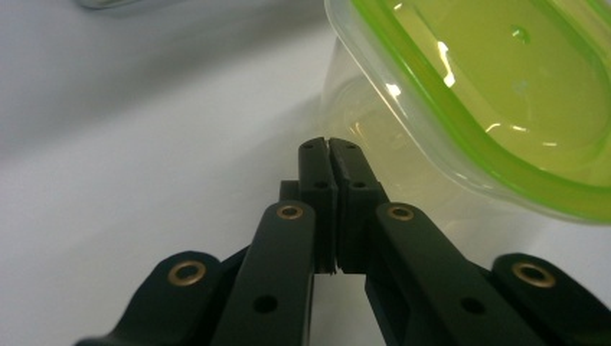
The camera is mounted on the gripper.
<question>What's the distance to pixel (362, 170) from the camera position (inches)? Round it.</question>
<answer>3</answer>
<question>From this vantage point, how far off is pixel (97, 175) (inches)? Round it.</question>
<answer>4</answer>
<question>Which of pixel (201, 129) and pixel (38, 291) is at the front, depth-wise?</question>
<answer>pixel (38, 291)</answer>
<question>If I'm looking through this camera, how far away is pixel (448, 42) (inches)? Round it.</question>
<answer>7</answer>
